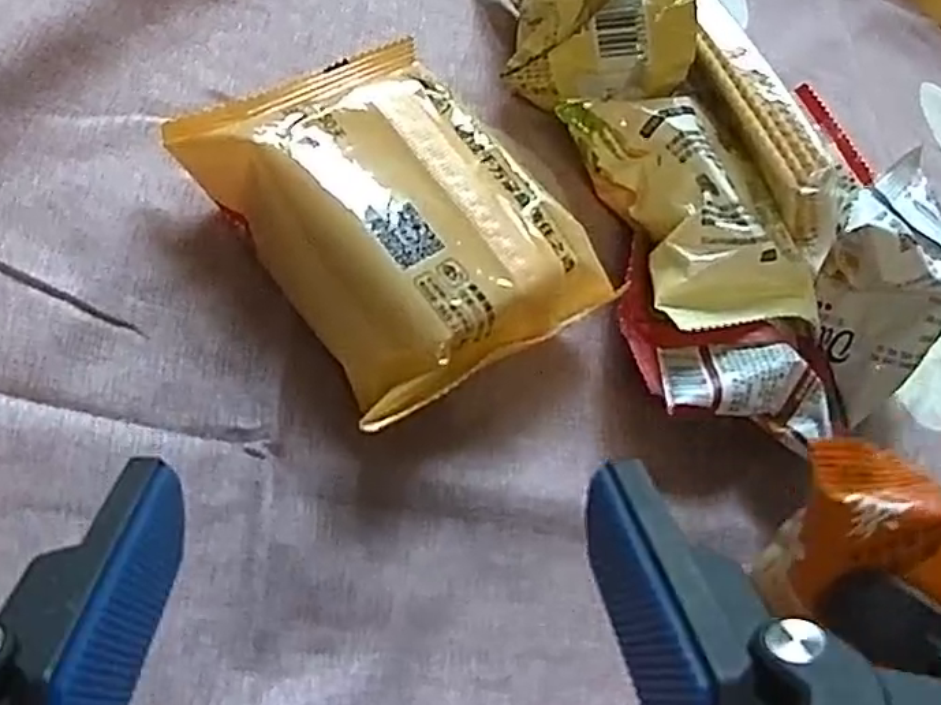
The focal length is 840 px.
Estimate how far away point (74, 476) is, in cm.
15.2
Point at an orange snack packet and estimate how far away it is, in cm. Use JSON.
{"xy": [873, 508], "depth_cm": 13.4}
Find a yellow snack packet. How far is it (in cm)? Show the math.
Position in the image: (395, 219)
Endpoints: (297, 77), (495, 359)
Apparent size = sqrt((495 - 297)^2 + (359 - 77)^2) = 345 px
Real size: about 7.9 cm
Distance = focal length * real size / apparent size = 840 * 7.9 / 345 = 19.2 cm
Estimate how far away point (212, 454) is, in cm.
16.7
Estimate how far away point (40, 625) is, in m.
0.08
